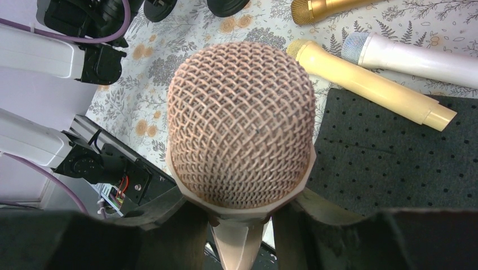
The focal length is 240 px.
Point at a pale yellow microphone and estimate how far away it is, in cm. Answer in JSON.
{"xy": [415, 106], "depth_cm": 27.7}
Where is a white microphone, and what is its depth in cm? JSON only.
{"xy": [371, 50], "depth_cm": 31.5}
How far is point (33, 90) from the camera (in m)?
0.624
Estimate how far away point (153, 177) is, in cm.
51.4
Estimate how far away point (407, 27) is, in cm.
34.0
